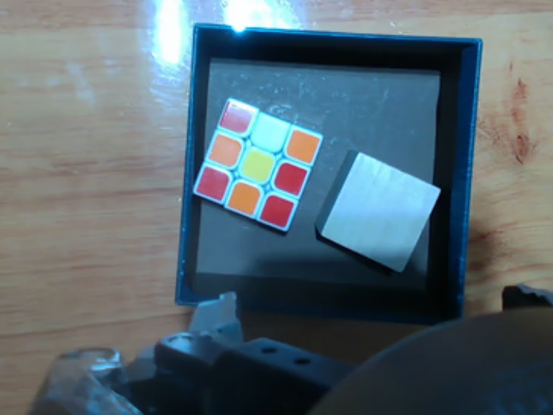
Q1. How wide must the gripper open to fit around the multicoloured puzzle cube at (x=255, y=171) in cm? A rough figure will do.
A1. 5

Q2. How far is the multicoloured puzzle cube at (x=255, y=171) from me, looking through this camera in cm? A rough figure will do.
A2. 36

